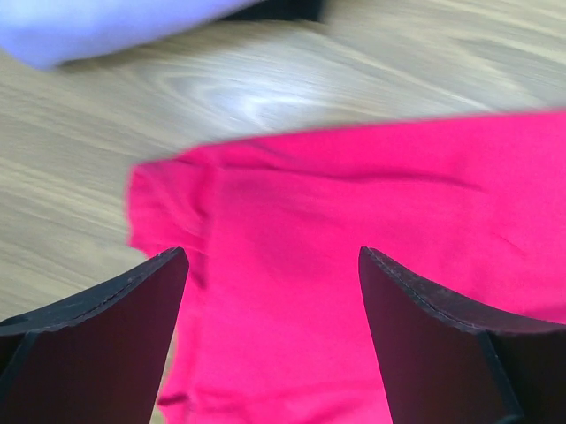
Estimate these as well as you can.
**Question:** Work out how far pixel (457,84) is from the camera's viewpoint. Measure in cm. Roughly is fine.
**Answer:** Its depth is about 21 cm.

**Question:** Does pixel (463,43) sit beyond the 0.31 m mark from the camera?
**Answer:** nope

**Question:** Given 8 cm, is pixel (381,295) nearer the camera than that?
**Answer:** nope

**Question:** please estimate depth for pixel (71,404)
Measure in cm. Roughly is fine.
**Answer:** Close to 7 cm.

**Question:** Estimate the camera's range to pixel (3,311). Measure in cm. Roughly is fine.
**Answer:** That's 28 cm.

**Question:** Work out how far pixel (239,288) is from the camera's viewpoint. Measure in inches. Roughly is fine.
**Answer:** About 10 in from the camera.

